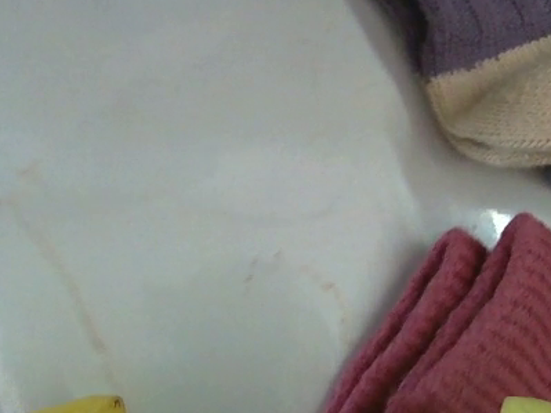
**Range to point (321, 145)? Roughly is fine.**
Point (321, 145) has a depth from the camera of 13 centimetres.

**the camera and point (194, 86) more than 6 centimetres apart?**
yes

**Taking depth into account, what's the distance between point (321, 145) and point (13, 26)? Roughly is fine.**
The distance of point (321, 145) from point (13, 26) is about 7 centimetres.

